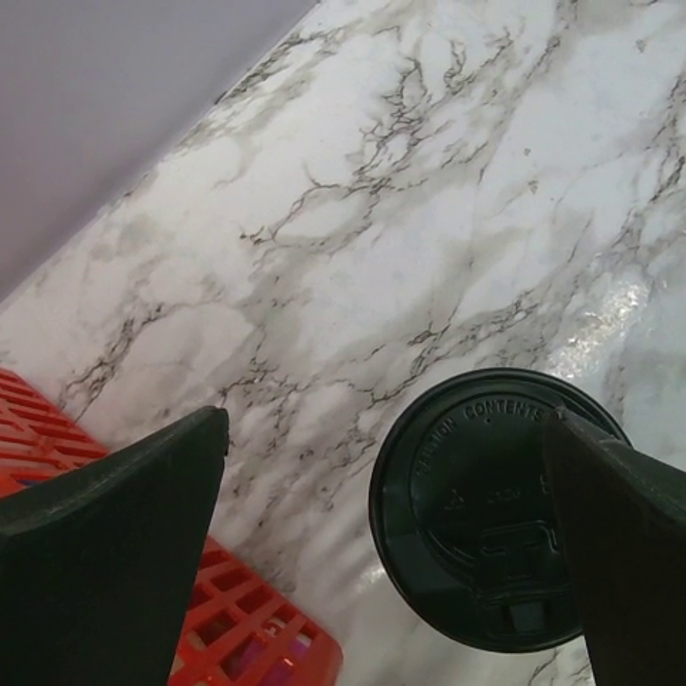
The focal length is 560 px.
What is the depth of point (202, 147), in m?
0.347
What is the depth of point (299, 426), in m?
0.307
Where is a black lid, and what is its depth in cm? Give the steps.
Position in the image: (458, 499)
Opposite edges: (454, 639), (522, 370)
Apparent size = sqrt((522 - 454)^2 + (639 - 370)^2) = 277 px
Physical size: about 8.6 cm
Distance = focal length * physical size / apparent size = 560 * 8.6 / 277 = 17.4 cm
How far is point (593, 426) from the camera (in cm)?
12.6
